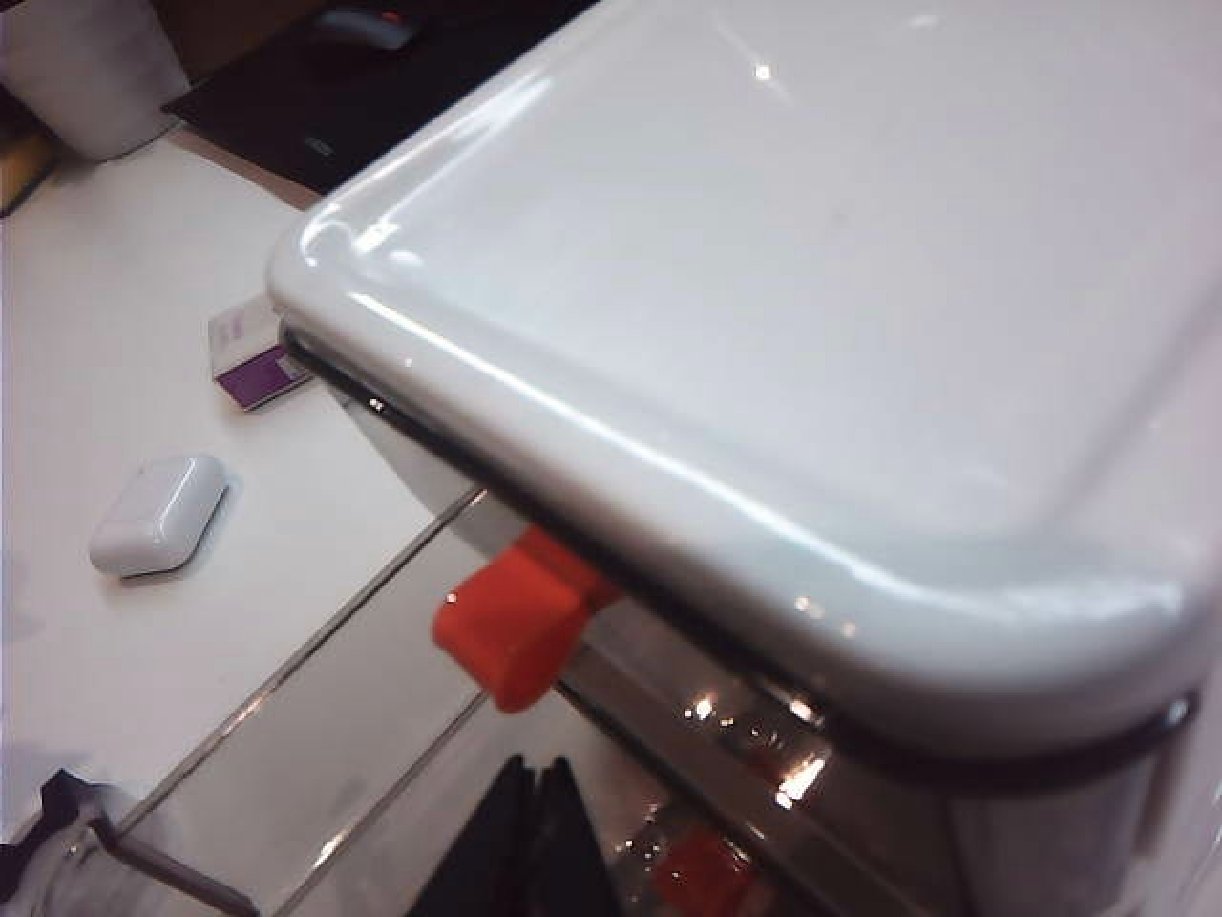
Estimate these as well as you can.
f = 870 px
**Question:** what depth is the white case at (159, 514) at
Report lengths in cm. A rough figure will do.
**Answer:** approx. 34 centimeters

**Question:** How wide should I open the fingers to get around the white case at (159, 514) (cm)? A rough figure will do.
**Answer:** approx. 6 centimeters

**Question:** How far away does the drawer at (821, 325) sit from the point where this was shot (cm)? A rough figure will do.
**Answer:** approx. 8 centimeters

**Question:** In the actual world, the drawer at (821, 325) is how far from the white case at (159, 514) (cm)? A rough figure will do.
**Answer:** approx. 33 centimeters

